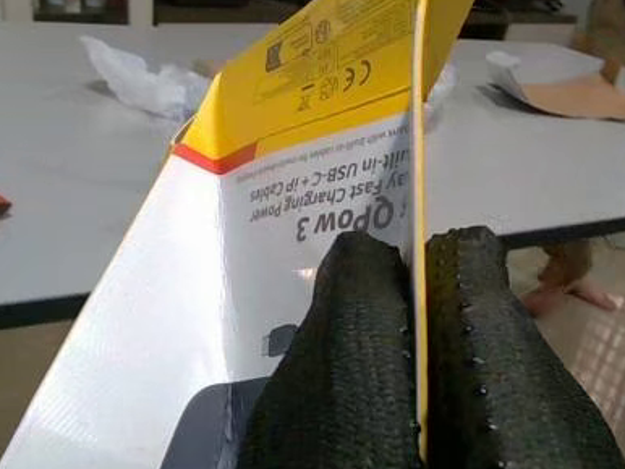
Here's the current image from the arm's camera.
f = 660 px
Q: Looking at this photo, what's the depth of point column 539, row 89 in cm? A rough figure will do. Just the number.
A: 82
Q: Please tell me the depth of point column 379, row 388 as seen from the camera. I need it in cm. A rough figure will do. Just the number.
A: 6
Q: How far does point column 384, row 266 lie from the point of view of this shot in cm? A rough figure will do. Just the number.
A: 8
